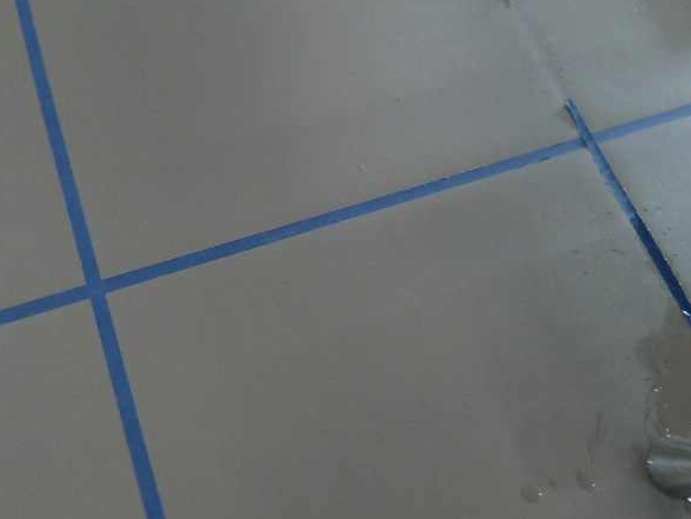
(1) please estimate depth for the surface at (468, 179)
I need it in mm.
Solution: The camera is 434 mm from the surface at (468, 179).
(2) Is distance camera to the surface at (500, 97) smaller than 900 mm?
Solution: yes
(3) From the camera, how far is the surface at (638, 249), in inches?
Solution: Roughly 17.0 in from the viewpoint.
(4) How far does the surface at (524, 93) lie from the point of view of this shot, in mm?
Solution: I'd estimate 469 mm.
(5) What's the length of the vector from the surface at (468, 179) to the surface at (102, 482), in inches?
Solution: 13.0 in or so.
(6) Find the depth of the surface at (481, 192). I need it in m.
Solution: The depth is 0.431 m.
